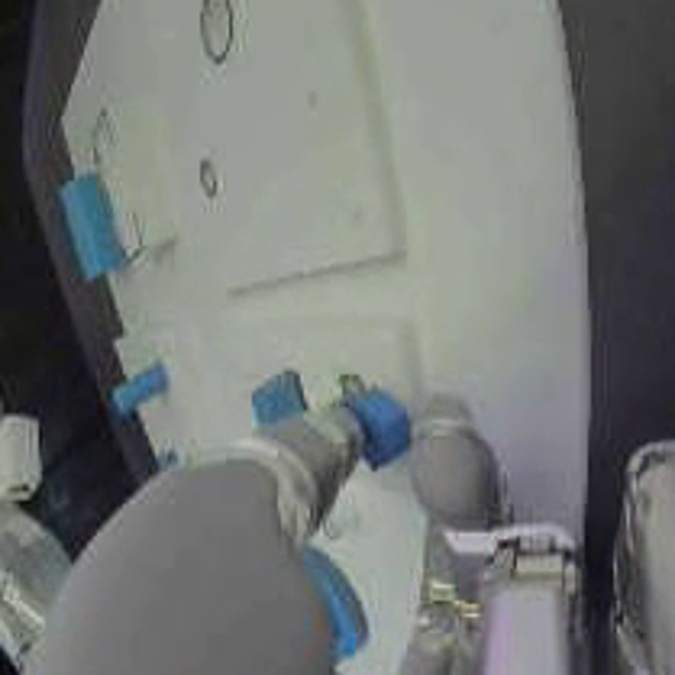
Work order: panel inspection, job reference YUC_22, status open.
[request] Would you say the point at 560,285 sits under 20 cm away from the camera?
[reply] Yes
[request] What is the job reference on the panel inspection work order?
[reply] YUC_22
[request] Which one's nearer, the point at 389,53 or the point at 327,570?
[reply] The point at 389,53 is in front.
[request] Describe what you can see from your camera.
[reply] I see a large pale panel with a few dark ring-shaped marks on it and several blue pieces, some along its left edge. Grey, rounded mechanical parts reach in from the bottom of the view. The areas to the left and right of the panel are dark.
[request] Distance from camera to the point at 153,311: does it exceed 20 cm?
[reply] Yes
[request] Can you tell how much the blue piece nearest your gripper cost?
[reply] No, I can't tell its price from the photo.
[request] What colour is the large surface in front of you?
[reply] White or pale grey.
